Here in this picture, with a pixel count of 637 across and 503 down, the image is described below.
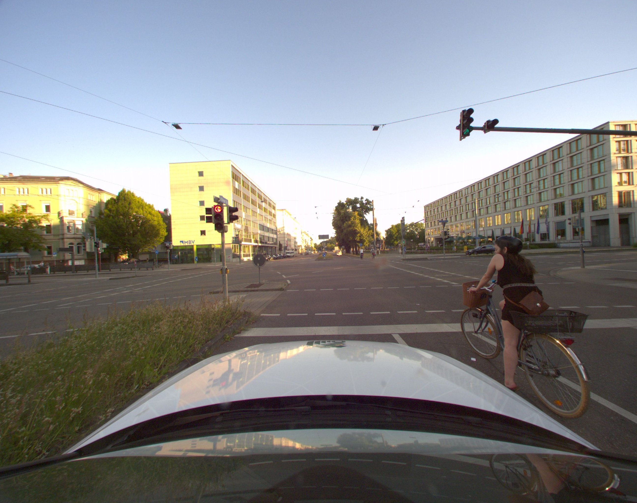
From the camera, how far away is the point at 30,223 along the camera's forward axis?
39.7 meters

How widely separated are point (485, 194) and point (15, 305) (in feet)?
319

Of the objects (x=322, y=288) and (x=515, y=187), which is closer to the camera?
(x=322, y=288)

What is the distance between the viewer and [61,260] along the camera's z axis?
43937 millimetres

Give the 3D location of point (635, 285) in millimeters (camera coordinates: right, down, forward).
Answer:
(11676, 1300, 8899)

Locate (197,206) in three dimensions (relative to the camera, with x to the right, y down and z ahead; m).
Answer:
(-28.26, -9.72, 53.56)

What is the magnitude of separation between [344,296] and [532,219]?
66051mm

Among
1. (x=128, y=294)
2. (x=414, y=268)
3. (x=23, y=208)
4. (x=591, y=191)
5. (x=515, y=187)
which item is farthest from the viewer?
(x=515, y=187)

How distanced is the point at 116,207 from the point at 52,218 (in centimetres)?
1072

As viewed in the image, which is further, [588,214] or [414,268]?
[588,214]

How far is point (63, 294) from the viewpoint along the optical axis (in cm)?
1297

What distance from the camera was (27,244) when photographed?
40742 millimetres

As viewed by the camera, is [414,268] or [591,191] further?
[591,191]

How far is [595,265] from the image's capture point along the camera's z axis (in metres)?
15.0

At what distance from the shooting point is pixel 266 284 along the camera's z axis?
11373 millimetres

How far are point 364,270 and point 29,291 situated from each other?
21555 millimetres

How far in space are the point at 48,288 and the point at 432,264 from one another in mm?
27928

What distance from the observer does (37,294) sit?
44.4ft

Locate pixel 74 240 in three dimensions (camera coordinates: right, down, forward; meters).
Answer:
(-46.23, -1.73, 44.41)

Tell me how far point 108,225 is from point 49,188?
13477mm

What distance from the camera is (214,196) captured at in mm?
7820

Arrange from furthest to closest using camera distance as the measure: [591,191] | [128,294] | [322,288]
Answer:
[591,191], [128,294], [322,288]

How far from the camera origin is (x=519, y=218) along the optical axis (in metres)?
65.2
